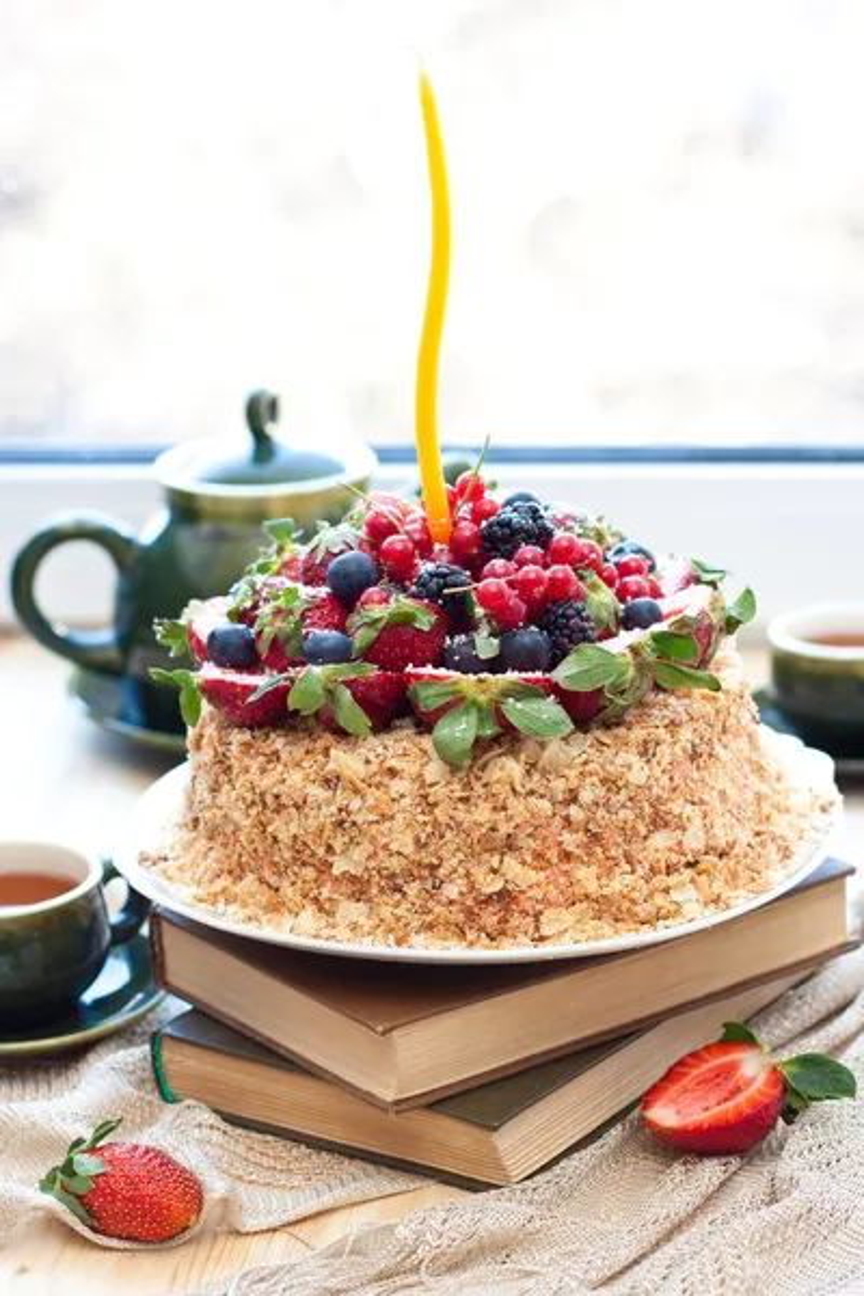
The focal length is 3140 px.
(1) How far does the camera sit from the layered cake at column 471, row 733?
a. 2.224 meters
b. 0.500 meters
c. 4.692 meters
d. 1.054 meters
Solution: d. 1.054 meters
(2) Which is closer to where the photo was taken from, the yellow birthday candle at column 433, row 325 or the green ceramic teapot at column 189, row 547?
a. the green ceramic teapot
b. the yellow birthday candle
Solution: b. the yellow birthday candle
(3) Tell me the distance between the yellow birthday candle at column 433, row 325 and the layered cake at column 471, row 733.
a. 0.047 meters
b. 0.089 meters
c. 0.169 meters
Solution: c. 0.169 meters
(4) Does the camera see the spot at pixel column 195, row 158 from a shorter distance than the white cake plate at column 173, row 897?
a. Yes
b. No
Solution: b. No
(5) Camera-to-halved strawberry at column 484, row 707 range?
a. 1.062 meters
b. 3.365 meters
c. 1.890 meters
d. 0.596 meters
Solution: a. 1.062 meters
